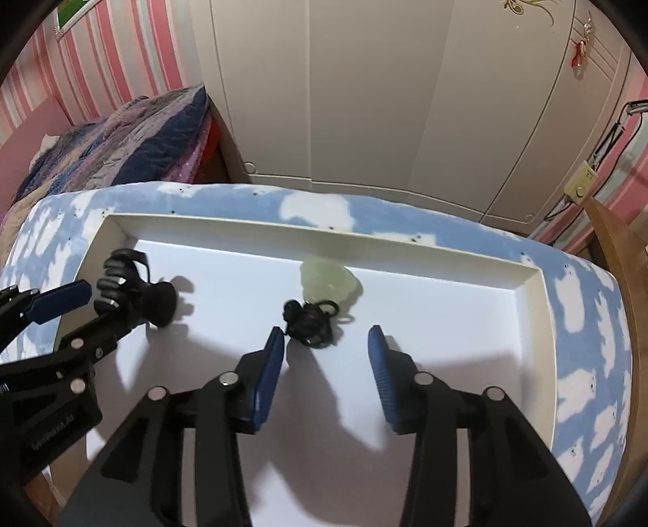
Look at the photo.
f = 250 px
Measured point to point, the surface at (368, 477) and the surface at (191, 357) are 13 cm apart.
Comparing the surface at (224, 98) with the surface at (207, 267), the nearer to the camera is the surface at (207, 267).
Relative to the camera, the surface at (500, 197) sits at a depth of 86 cm.
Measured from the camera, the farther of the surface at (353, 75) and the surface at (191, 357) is the surface at (353, 75).
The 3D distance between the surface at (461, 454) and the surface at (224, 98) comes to 105 cm.
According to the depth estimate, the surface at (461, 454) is 10 cm from the camera.
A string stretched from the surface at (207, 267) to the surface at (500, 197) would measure 114 cm.
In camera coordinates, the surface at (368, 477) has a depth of 10 cm.
